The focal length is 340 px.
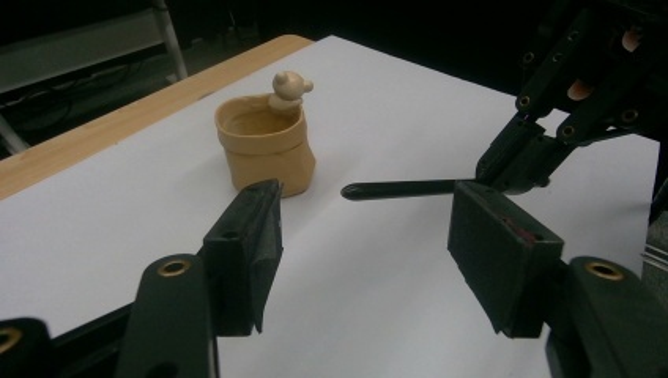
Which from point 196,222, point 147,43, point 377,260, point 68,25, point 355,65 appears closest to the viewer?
point 377,260

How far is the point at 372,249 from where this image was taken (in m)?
0.293

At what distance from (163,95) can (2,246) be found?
0.279m

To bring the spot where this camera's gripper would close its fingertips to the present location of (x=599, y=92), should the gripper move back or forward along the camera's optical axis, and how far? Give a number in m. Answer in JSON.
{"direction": "forward", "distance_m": 0.037}

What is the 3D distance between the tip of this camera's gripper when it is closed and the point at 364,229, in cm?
19.7

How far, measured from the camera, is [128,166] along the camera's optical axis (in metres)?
0.357

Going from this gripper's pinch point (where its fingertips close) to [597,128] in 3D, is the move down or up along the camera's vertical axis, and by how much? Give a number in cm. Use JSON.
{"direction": "up", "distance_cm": 3.5}

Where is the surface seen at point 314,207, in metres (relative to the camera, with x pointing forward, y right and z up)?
(0.325, -0.019, -0.017)

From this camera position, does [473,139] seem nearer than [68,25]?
Yes

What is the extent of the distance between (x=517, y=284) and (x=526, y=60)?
0.151 m

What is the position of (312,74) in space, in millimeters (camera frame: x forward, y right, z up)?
(503, -32, 168)

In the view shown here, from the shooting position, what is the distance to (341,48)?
22.60 inches

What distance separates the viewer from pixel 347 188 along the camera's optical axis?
14.2 centimetres

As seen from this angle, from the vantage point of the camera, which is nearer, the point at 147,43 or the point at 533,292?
the point at 533,292

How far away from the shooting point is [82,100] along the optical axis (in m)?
1.695

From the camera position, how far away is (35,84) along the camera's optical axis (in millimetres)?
1329

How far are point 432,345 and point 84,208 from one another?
0.324m

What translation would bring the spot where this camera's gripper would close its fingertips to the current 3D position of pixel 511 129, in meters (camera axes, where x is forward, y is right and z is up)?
(0.066, 0.083, 0.039)

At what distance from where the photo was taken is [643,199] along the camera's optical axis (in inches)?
13.56

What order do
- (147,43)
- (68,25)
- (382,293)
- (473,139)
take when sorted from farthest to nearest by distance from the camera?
(147,43) > (68,25) > (473,139) > (382,293)

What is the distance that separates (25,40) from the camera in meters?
1.240

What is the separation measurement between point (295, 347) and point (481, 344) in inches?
5.14

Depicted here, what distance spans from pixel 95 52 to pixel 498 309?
1796 mm

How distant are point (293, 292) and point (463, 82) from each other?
1.331 ft

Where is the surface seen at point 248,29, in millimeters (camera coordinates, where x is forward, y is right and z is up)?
(1779, -451, 836)

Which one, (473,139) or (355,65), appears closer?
(473,139)

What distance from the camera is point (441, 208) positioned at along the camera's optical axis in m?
0.327
